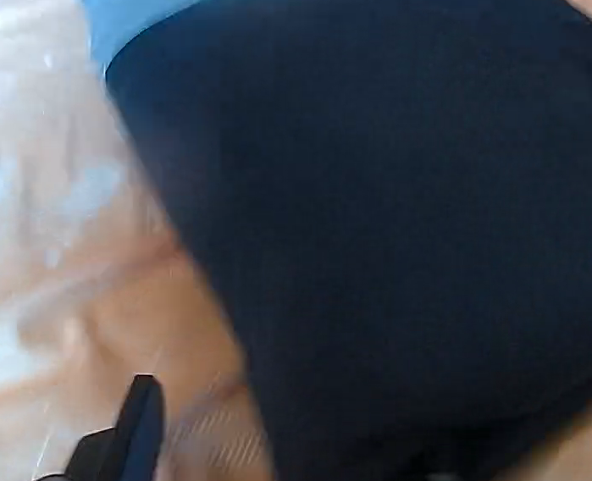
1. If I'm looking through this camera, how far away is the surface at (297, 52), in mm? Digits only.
193
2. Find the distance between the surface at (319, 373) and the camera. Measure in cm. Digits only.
12.0
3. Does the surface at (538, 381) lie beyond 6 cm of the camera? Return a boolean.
True
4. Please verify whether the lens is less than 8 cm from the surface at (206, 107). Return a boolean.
False
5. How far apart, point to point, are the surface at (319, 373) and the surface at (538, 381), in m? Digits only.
0.054
